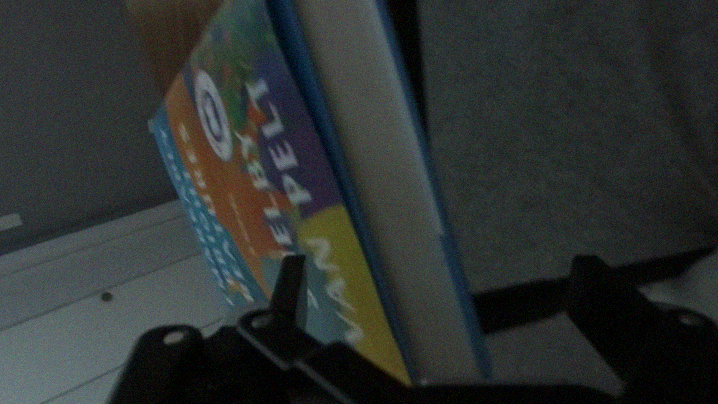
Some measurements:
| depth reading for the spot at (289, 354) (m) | 0.098 |
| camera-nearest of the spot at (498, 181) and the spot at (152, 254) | spot at (498, 181) |
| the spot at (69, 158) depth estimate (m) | 2.421 |
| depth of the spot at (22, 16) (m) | 2.137 |
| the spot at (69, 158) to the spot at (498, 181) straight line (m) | 2.367 |
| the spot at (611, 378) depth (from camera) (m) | 0.732 |
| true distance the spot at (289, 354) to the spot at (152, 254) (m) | 2.686 |
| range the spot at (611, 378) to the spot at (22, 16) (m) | 2.579 |
